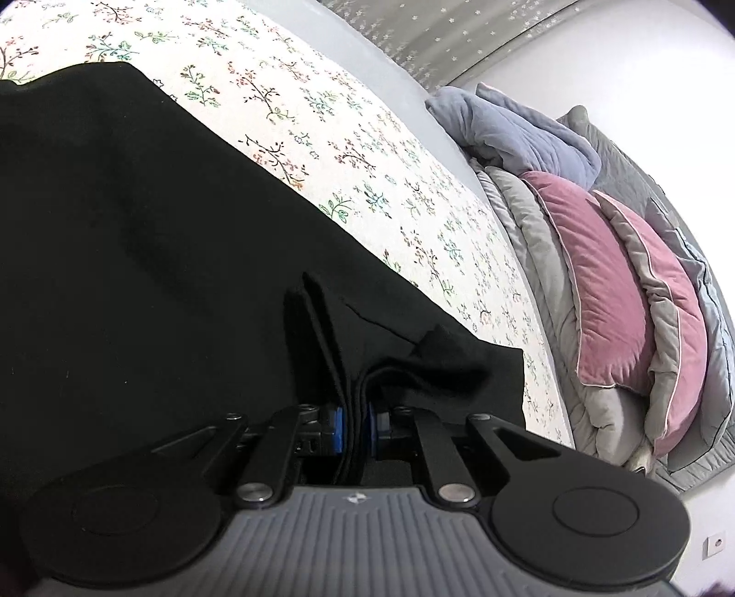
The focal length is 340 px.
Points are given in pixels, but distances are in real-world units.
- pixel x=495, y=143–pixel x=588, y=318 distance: 52.1 cm
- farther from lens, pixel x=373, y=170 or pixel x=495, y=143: Pixel x=495, y=143
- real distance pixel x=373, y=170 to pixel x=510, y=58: 234.3 cm
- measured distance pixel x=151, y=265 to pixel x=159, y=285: 0.9 cm
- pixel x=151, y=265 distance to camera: 11.3 cm
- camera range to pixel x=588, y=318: 48.4 cm
